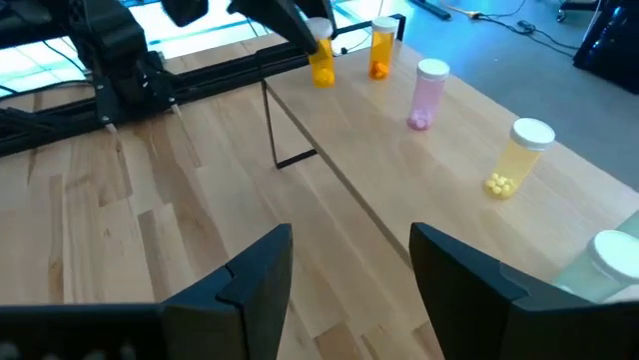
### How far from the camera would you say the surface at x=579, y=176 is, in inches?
Depth: 10.7 in.

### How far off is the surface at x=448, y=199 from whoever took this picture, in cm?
It's about 25.6 cm away.

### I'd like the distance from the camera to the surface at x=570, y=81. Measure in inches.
85.2 in or so.

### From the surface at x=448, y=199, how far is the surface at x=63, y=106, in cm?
I'd say 64.1 cm.

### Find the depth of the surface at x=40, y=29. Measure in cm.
I'd estimate 71.1 cm.

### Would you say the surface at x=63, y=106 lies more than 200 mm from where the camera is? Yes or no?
yes

